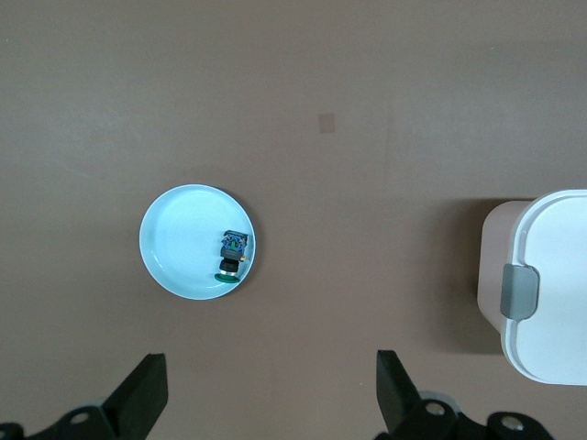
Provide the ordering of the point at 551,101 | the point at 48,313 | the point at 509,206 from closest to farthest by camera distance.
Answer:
1. the point at 509,206
2. the point at 551,101
3. the point at 48,313

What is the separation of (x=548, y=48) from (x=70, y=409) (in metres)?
0.97

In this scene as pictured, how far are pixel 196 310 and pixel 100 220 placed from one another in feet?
0.70

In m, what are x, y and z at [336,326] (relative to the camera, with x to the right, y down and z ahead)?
(0.065, 0.169, 0.584)

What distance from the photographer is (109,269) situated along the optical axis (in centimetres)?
58.7

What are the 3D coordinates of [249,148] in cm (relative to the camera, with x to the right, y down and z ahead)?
(-7.2, -11.7, 54.8)

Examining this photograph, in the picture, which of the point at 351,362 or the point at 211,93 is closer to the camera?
the point at 211,93

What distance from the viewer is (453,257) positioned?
55.9 cm

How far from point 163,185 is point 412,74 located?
0.42m

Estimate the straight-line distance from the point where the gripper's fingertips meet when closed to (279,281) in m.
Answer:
0.41

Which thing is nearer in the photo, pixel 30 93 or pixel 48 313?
pixel 30 93

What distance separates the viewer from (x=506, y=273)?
41.5cm

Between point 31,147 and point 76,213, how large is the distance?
12.4 centimetres

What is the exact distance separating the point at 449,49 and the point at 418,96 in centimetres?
8.0

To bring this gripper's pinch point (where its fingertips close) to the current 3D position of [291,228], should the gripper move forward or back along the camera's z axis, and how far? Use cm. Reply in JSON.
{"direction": "forward", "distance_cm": 39.9}

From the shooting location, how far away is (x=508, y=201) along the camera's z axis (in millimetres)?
542

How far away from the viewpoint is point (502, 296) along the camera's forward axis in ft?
1.38

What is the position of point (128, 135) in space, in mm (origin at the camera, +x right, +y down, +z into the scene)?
(-262, -139, 553)

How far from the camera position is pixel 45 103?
0.55 meters

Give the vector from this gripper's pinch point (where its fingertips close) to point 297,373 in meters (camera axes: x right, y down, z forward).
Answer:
(0.012, 0.190, 0.434)

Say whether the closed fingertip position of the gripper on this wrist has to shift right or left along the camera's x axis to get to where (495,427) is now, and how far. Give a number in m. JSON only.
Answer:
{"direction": "right", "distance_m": 0.064}

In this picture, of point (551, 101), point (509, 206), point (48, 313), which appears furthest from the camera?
point (48, 313)

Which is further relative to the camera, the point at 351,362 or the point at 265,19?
the point at 351,362

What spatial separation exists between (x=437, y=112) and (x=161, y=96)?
1.370 ft

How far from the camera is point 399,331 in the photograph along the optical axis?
0.58m

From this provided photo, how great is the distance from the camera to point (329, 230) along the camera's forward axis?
0.56m

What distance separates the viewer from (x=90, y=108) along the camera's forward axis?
54.9 centimetres
